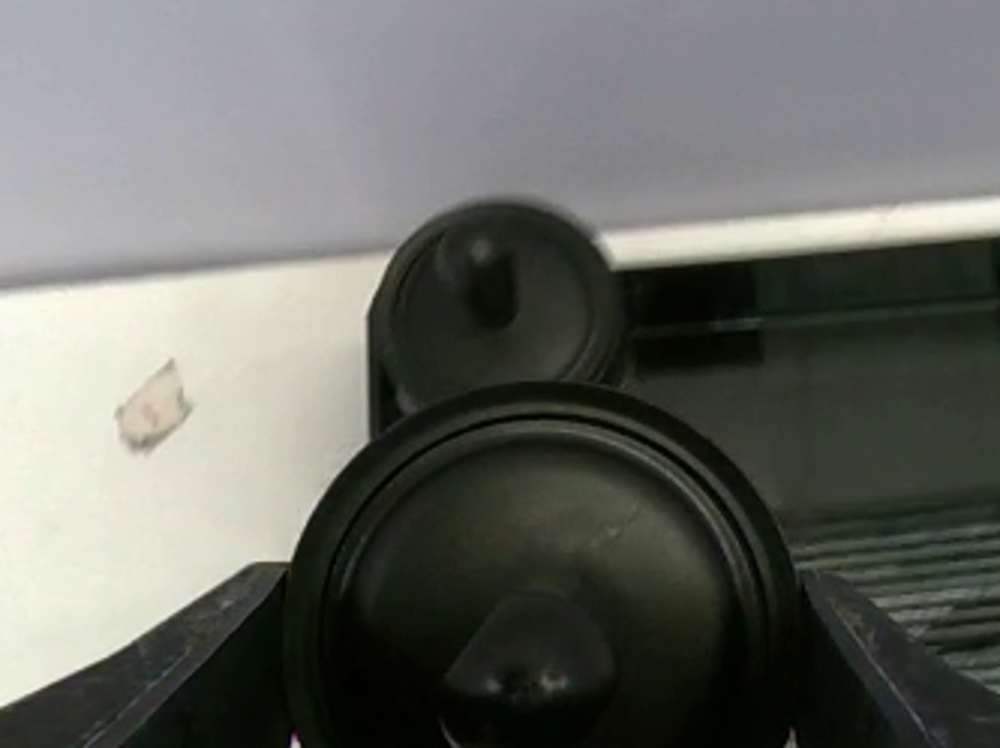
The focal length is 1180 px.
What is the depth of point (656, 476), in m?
0.134
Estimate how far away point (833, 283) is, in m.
0.384
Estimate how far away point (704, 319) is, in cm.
39.5
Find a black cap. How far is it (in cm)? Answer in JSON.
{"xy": [542, 596], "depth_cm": 12.1}
